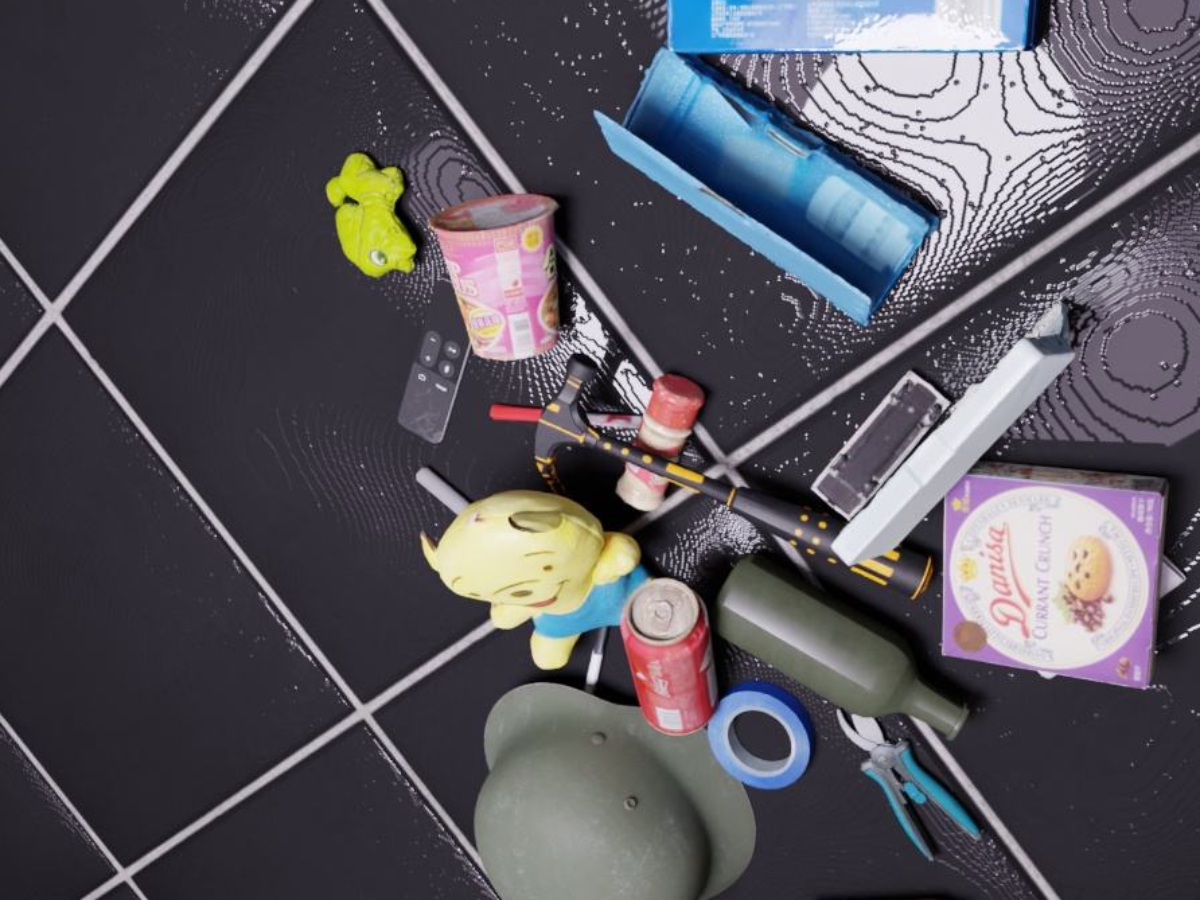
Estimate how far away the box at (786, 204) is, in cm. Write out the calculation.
Edges: (638, 88), (903, 271)
True span across the line of sight ≈ 22.1 cm
Apparent span = √((903 - 638)² + (271 - 88)²) = 322 px
Focal length ≈ 1230 px
Distance = focal length × true span / apparent span = 1230 × 22.1 / 322 = 84.4 cm
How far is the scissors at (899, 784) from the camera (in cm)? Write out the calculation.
Edges: (836, 710), (979, 839)
True span across the line of sight ≈ 15.6 cm
Apparent span = √((979 - 836)² + (839 - 710)²) = 193 px
Distance = focal length × true span / apparent span = 1230 × 15.6 / 193 = 99.4 cm
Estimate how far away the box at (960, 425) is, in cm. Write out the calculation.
Edges: (1068, 323), (844, 562)
True span across the line of sight ≈ 22.0 cm
Apparent span = √((1068 - 844)² + (562 - 323)²) = 328 px
Distance = focal length × true span / apparent span = 1230 × 22.0 / 328 = 82.5 cm
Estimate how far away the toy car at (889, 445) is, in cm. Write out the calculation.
Edges: (931, 385), (828, 506)
True span across the line of sight ≈ 11.6 cm
Apparent span = √((931 - 828)² + (506 - 385)²) = 159 px
Distance = focal length × true span / apparent span = 1230 × 11.6 / 159 = 89.7 cm
